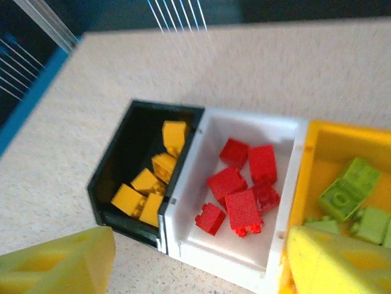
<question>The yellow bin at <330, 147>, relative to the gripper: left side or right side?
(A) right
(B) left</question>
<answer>(A)</answer>
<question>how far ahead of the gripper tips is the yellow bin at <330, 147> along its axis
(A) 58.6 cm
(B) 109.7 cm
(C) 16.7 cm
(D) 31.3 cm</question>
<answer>(C)</answer>
